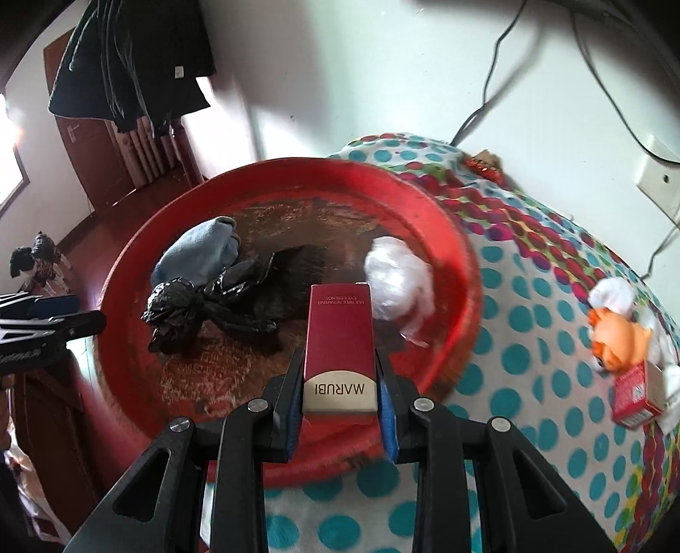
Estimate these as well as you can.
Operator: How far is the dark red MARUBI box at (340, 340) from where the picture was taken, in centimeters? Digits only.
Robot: 10.6
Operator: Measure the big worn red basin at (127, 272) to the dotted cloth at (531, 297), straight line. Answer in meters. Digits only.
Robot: 0.392
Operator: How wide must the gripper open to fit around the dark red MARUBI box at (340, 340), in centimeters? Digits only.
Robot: 2.7
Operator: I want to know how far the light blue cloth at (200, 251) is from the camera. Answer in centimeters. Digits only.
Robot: 20.0
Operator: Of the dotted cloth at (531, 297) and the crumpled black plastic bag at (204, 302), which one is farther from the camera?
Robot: dotted cloth
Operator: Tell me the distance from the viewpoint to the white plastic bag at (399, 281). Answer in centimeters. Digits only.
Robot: 16.0
